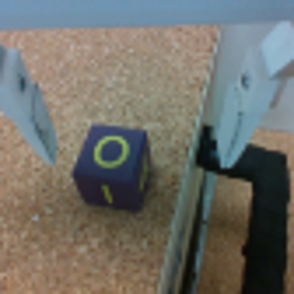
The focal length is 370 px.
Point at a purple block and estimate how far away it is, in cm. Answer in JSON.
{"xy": [110, 169], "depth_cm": 19.5}
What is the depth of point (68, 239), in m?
0.211
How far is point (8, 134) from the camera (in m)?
0.259
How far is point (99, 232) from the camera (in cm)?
21.2
